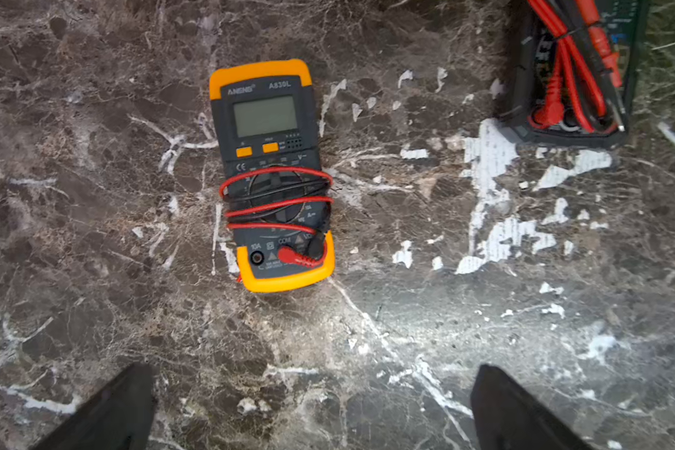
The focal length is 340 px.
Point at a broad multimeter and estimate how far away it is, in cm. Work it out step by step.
Location: (262, 99)
Edge pixels: (254, 63), (294, 288)
Apparent size = √((294 − 254)² + (288 − 63)²) = 229 px
Actual size ≈ 13.9 cm
Depth = focal length × actual size ÷ apparent size = 340 × 13.9 ÷ 229 = 20.6 cm
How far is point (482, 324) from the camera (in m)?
0.245
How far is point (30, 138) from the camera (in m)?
0.299
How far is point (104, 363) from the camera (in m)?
0.302
